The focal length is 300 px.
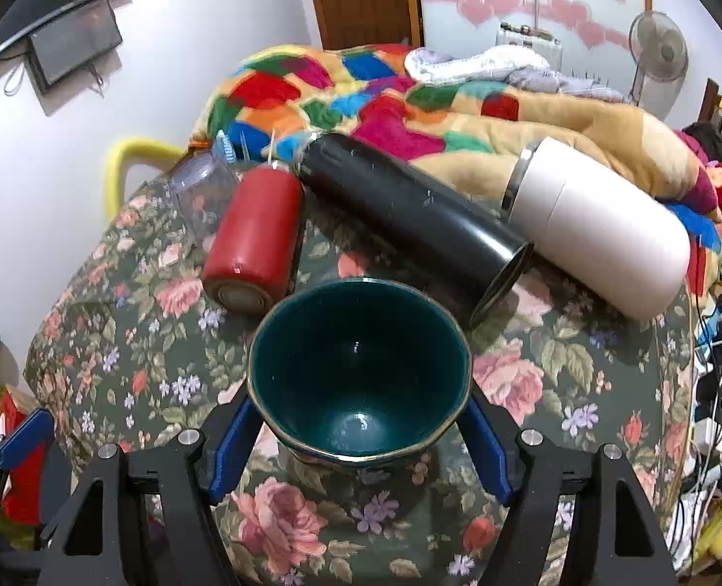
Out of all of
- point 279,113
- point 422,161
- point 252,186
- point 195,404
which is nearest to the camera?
point 195,404

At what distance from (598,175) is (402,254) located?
0.144 metres

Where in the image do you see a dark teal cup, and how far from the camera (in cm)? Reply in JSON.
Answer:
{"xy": [358, 368], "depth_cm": 13.4}

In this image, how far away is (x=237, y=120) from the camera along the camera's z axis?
53.1cm

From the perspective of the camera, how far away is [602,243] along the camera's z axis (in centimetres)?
13.9

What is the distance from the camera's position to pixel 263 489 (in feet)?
0.487

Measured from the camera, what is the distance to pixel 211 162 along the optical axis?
22.2 cm

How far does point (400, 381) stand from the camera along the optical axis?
0.129m

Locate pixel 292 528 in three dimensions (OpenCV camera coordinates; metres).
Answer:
(-0.039, 0.137, 0.134)

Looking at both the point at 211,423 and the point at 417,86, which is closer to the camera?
the point at 211,423

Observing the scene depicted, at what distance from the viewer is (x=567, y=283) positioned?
7.49 inches

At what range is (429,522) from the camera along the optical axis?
0.127m

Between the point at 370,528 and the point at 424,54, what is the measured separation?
105.7cm

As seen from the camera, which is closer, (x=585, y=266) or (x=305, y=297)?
(x=305, y=297)

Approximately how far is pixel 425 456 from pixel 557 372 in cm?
9.9

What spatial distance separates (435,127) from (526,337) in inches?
18.50

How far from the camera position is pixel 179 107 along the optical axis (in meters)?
1.101

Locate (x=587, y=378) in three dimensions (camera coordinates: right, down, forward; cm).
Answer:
(14.8, 5.5, 15.2)
